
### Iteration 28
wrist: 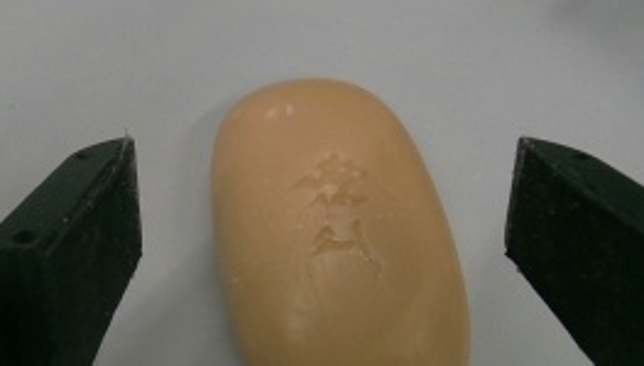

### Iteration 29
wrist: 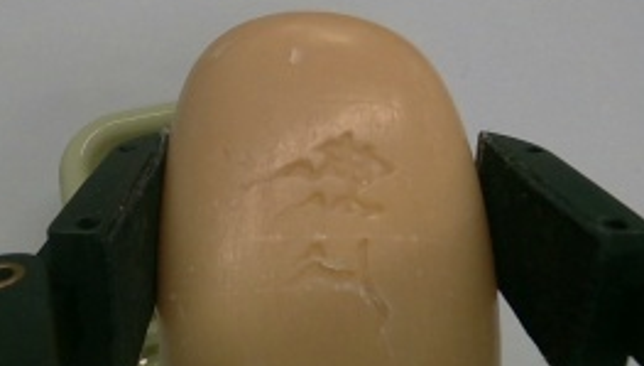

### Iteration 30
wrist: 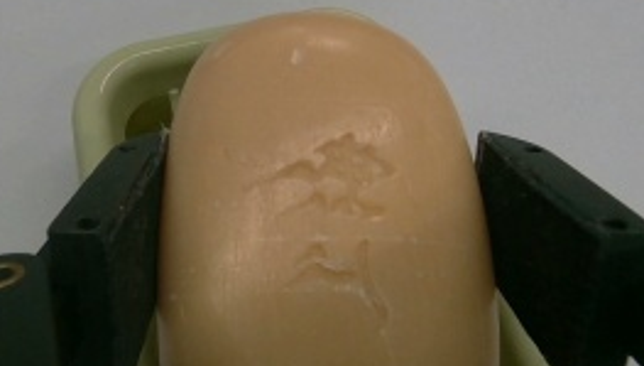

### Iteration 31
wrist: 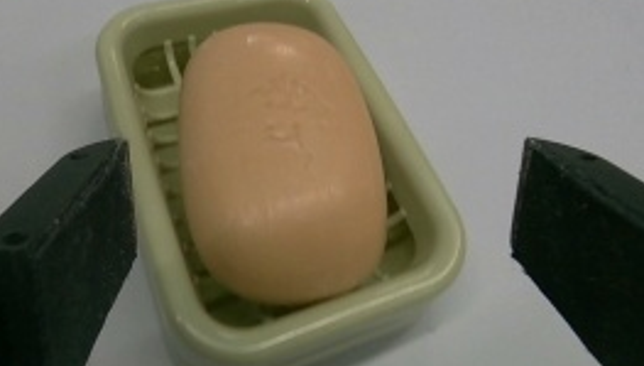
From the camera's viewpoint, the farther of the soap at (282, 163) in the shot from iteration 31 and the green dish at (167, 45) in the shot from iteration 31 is the green dish.
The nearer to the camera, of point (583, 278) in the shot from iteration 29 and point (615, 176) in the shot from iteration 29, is point (583, 278) in the shot from iteration 29.
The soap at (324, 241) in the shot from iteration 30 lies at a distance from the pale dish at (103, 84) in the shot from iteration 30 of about 8 centimetres.
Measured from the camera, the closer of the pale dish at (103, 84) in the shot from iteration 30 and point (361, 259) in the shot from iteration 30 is point (361, 259) in the shot from iteration 30.
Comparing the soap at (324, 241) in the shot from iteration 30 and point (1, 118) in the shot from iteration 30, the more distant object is point (1, 118) in the shot from iteration 30.
